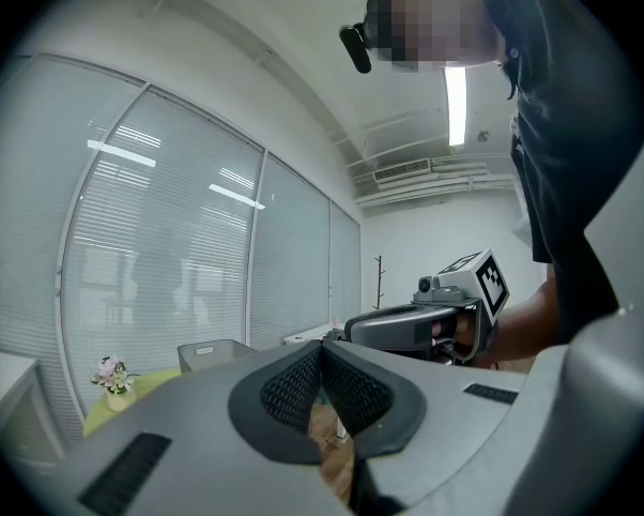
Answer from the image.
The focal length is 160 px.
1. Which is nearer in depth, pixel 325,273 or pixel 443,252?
Pixel 325,273.
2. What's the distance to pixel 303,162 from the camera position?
169 cm.
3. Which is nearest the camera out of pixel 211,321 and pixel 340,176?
Pixel 211,321.
